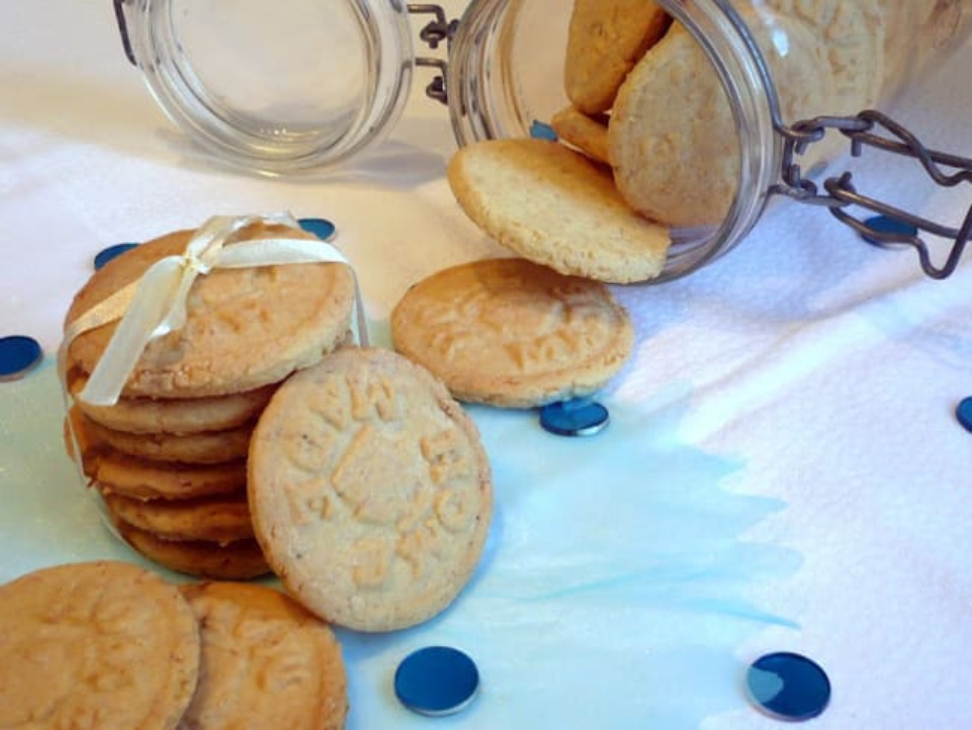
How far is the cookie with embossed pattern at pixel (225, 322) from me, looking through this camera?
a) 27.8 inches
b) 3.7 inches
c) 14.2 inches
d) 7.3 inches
c
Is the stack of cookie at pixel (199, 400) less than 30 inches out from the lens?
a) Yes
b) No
a
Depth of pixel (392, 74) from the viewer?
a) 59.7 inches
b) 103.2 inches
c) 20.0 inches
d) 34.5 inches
c
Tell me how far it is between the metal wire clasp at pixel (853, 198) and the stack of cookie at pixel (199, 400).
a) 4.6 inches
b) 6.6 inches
b
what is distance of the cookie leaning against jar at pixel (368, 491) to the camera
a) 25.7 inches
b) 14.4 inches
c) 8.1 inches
b
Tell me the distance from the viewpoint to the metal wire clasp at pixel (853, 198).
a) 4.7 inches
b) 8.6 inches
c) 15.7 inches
c
